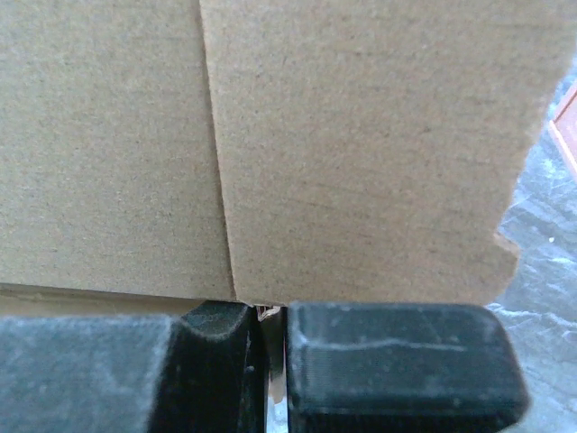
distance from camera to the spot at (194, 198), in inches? The depth is 3.1 inches.
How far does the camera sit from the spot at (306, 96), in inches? Its depth is about 2.6 inches.
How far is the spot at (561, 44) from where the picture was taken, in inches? The spot at (561, 44) sits about 2.1 inches away.
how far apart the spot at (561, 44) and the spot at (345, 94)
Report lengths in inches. Straight line: 1.3 inches.
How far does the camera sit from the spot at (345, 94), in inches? Its depth is about 2.5 inches.
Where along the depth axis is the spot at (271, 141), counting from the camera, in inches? That's 2.8 inches.
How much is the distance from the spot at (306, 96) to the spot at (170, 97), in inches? Best guess: 1.1 inches.
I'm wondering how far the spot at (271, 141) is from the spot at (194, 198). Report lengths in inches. Just about 0.9 inches.
